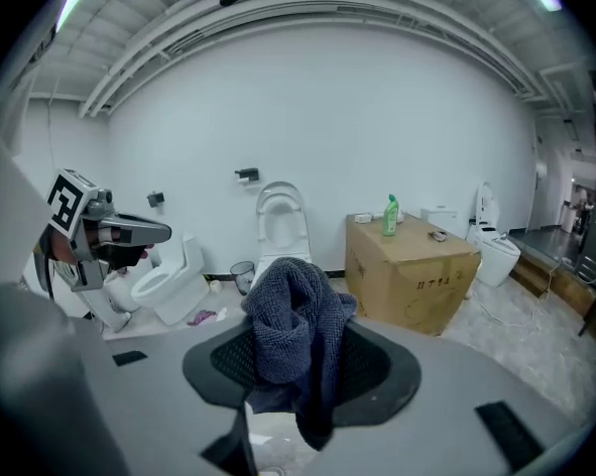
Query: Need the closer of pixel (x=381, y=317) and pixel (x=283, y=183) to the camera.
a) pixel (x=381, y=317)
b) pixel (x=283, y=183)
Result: a
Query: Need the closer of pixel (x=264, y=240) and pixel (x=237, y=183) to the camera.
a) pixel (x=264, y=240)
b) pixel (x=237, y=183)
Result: a
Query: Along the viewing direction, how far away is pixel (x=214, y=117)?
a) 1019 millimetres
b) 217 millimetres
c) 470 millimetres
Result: a
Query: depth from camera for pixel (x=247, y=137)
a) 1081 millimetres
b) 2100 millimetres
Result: a
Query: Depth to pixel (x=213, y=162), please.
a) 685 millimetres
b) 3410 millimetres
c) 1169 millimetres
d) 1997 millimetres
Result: c
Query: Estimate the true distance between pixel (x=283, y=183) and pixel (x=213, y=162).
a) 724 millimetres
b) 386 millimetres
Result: a
